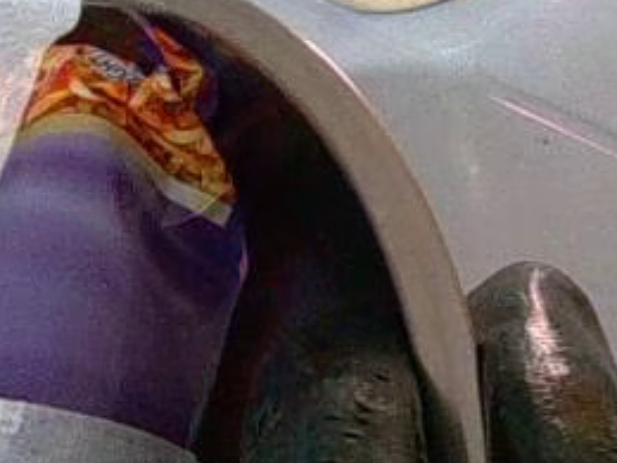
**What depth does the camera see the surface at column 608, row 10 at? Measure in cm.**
24.1

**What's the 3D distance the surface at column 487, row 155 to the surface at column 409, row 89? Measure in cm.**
3.8

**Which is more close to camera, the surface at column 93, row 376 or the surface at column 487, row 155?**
surface at column 93, row 376

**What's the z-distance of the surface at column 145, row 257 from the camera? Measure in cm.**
11.7

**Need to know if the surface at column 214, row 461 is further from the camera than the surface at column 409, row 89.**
No

